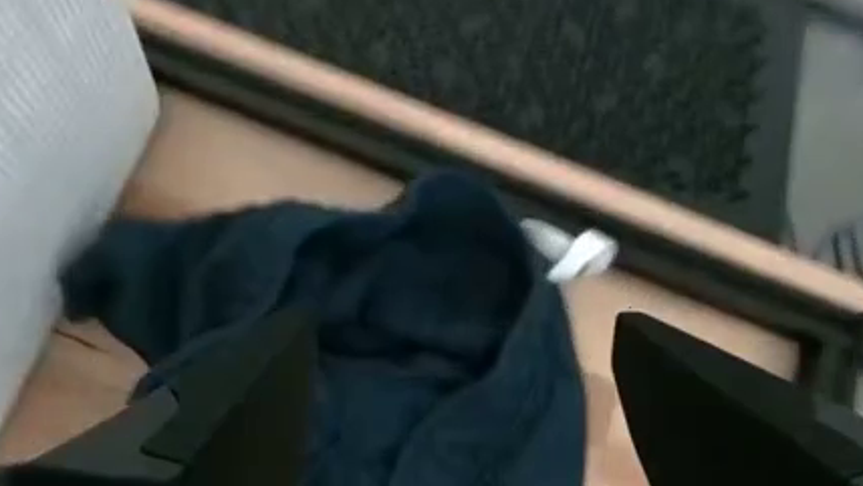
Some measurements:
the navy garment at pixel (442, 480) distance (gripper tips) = 17 centimeters.
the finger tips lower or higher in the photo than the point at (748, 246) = Lower.
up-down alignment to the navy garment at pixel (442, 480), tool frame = Down 13 centimeters.
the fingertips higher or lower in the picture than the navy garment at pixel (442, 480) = Higher.
